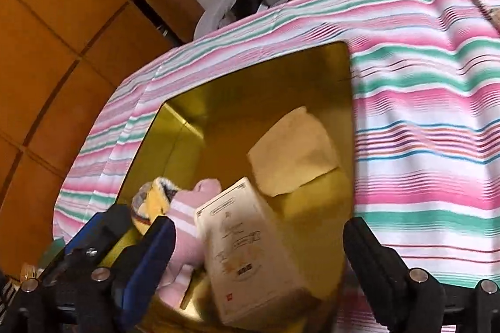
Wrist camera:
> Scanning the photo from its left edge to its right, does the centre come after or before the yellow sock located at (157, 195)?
After
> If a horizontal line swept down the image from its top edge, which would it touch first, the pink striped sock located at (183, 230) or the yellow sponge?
The yellow sponge
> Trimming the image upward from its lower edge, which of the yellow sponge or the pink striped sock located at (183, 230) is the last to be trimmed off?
The yellow sponge
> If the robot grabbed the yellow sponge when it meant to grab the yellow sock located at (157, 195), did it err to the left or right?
Right
